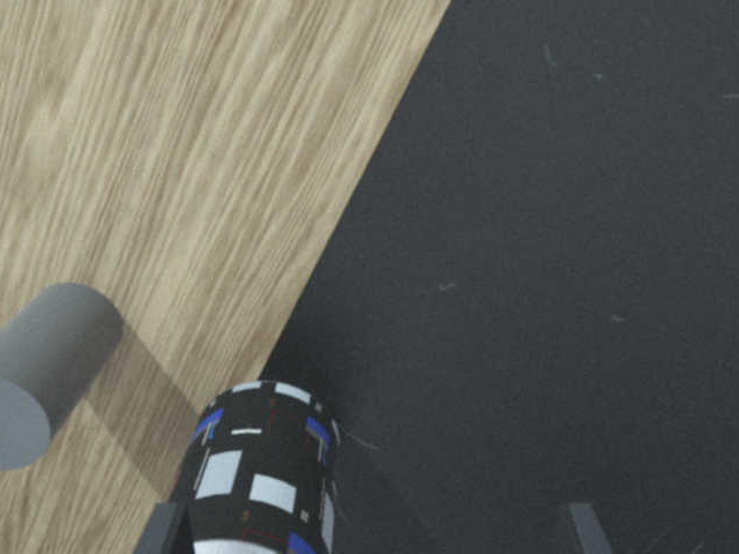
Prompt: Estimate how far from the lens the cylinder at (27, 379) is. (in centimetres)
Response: Approx. 24.3 centimetres

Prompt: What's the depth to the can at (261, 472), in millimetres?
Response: Approx. 265 millimetres

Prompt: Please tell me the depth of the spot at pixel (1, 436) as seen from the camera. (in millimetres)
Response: Approx. 247 millimetres

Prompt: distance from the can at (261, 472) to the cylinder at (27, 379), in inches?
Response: Approx. 3.8 inches

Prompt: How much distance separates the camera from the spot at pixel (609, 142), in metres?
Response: Approx. 0.279 metres

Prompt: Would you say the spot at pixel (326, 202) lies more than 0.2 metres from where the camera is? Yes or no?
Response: Yes

